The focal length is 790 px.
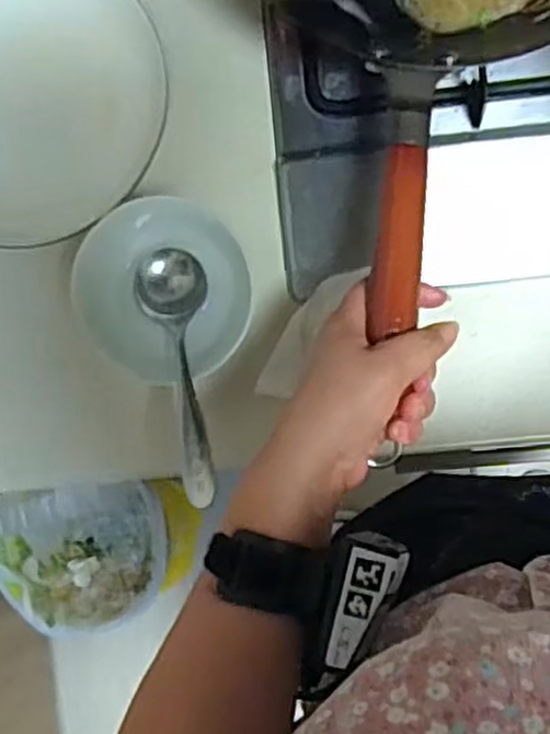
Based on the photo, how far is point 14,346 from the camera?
58.4 centimetres

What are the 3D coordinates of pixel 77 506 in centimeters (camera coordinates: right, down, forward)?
(-27.3, 20.0, 111.4)

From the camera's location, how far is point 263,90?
1.890 feet

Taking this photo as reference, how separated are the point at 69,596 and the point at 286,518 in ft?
3.018

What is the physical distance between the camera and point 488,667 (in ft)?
0.797

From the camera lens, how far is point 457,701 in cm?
23.4

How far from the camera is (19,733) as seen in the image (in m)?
1.117

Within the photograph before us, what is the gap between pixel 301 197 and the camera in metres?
0.562

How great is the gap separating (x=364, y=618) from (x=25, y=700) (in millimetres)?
941

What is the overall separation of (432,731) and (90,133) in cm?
46.8

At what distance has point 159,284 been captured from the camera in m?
0.539

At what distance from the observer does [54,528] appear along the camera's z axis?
1.121 m

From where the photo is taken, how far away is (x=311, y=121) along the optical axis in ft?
1.872

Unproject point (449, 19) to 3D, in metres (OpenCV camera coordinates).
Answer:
(0.106, -0.204, 0.495)

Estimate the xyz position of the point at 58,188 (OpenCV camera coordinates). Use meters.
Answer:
(-0.148, -0.120, 0.582)
